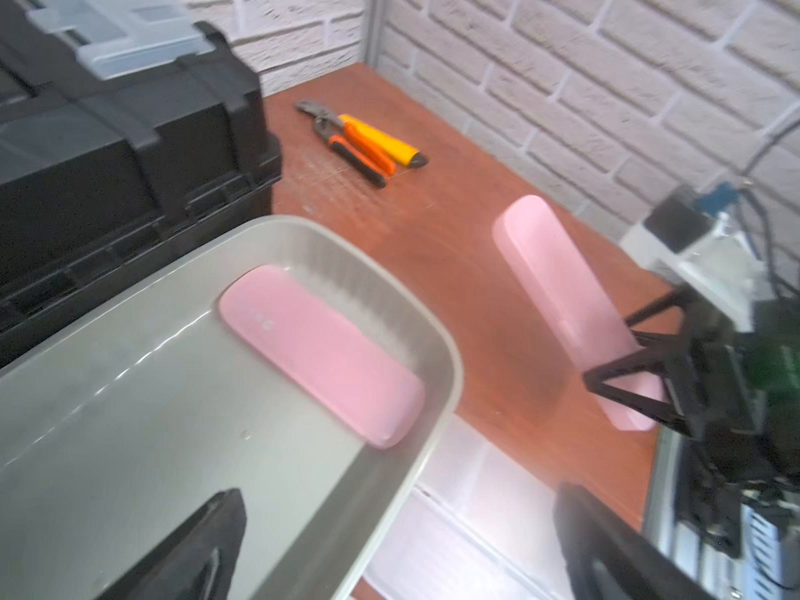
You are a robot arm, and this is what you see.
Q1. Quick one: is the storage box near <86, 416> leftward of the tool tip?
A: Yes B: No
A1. A: Yes

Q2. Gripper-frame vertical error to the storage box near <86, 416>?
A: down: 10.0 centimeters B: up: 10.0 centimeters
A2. A: down: 10.0 centimeters

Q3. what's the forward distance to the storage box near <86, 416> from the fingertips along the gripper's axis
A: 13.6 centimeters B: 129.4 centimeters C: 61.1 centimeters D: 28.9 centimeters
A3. A: 13.6 centimeters

